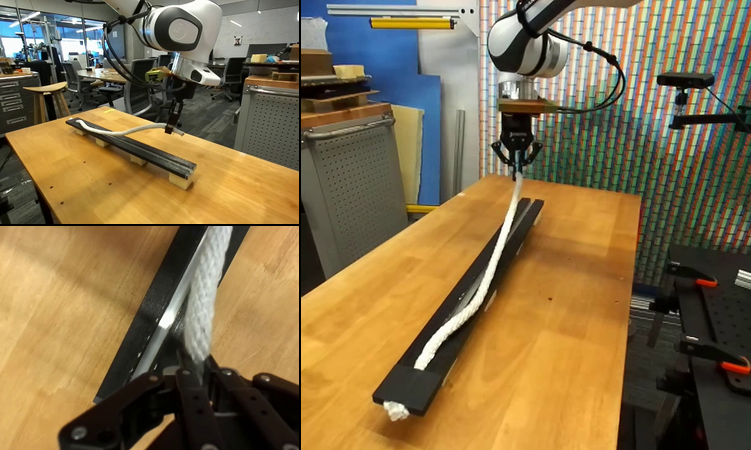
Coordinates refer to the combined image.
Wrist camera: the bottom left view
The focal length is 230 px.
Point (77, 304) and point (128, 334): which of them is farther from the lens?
point (77, 304)

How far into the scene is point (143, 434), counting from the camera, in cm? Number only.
11.1

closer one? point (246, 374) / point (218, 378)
point (218, 378)

